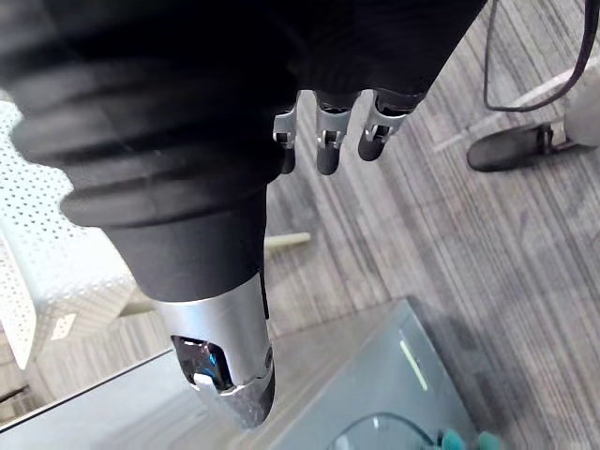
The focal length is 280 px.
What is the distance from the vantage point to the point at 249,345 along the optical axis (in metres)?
0.071

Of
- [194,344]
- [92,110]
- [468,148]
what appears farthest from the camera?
[468,148]

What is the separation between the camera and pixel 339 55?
0.069 meters

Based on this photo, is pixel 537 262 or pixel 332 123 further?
pixel 537 262

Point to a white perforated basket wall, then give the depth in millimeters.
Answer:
(47, 272), 355 millimeters

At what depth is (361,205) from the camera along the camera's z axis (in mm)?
682

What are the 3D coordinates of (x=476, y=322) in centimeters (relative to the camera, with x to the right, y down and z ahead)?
(37.2, 17.8, 57.2)

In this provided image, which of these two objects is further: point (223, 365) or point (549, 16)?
point (549, 16)

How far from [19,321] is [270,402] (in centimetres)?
61.6

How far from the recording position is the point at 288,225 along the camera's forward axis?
2.659ft

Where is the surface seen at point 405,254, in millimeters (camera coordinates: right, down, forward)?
(254, 44, 637)

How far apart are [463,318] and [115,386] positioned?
755mm

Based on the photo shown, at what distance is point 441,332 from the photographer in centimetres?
61.2

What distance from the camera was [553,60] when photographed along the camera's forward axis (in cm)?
47.1

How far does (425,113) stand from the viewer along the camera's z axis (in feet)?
1.922

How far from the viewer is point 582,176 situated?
1.523 ft

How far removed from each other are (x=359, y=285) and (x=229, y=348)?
2.212 feet

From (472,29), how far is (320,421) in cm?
69.2
